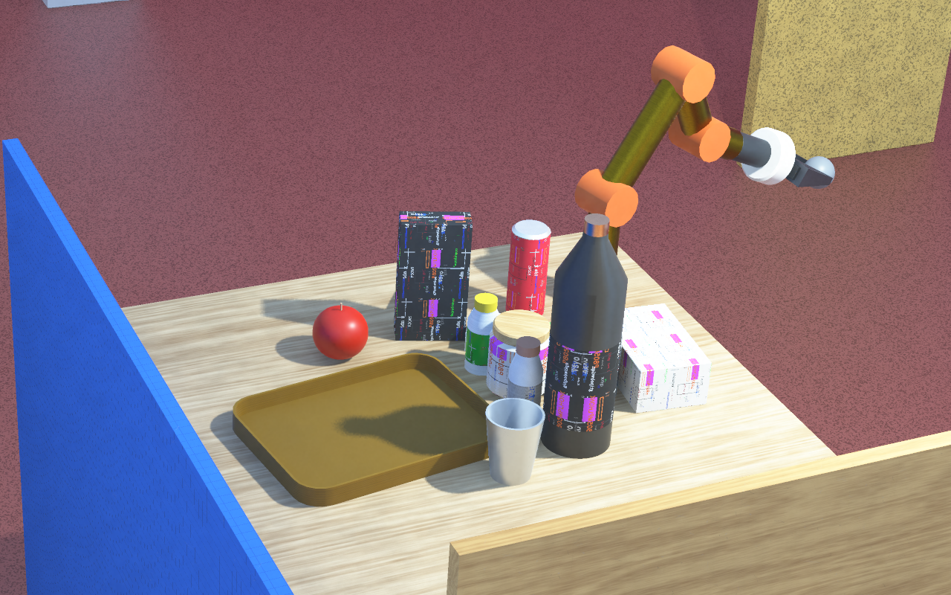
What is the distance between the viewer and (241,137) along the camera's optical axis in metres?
5.146

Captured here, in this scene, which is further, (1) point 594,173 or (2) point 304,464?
(1) point 594,173

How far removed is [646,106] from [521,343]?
44.2cm

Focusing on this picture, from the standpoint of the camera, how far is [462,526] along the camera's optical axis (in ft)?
8.177

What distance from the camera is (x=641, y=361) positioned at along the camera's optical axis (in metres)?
2.722

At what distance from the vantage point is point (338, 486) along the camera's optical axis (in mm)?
2505

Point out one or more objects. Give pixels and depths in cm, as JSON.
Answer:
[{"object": "box", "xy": [432, 275], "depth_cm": 280.8}]

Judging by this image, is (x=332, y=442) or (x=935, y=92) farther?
(x=935, y=92)

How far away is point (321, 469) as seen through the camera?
2.572 metres

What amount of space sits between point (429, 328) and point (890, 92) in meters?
2.663

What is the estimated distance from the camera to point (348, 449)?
261.4cm

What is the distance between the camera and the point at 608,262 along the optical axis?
2.523m

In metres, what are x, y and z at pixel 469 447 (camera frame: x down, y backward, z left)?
(0.183, -2.594, 0.008)

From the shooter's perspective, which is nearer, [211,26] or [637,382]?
[637,382]

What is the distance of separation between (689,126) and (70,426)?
37.09 inches

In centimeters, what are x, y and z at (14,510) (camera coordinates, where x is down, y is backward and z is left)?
(37.7, -376.6, 81.7)

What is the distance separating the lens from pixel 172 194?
486.5cm

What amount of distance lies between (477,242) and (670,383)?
2056 mm
